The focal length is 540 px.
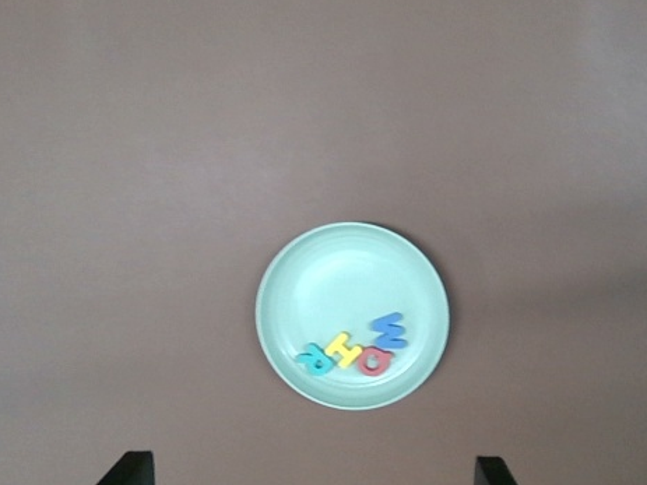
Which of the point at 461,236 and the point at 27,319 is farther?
the point at 27,319

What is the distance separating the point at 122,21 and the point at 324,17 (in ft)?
0.706

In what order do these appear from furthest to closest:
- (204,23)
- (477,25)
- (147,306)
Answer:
(147,306)
(204,23)
(477,25)

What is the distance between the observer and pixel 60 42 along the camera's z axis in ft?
1.984

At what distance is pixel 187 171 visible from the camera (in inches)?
23.45

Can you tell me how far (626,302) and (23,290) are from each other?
66.7 centimetres

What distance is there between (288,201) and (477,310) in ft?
0.756

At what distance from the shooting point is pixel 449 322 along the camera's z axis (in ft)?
1.860

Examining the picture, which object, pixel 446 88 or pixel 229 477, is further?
pixel 229 477

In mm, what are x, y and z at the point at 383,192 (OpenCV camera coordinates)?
(63, -52, 566)

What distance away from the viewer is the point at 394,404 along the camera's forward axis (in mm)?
584

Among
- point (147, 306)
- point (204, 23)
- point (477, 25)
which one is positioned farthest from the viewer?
point (147, 306)

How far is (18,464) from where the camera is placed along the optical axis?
66.0 centimetres

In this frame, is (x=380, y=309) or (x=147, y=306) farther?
(x=147, y=306)

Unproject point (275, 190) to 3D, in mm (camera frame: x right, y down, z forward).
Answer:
(-50, -54, 583)

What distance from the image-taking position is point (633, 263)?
21.01 inches

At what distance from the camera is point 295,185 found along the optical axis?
1.901ft

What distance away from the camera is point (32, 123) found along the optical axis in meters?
0.618

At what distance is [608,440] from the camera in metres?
0.551

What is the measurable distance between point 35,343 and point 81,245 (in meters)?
0.134

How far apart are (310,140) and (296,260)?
0.414ft

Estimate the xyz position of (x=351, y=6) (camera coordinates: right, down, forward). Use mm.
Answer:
(29, -236, 556)

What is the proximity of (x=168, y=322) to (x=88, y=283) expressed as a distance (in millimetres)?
102
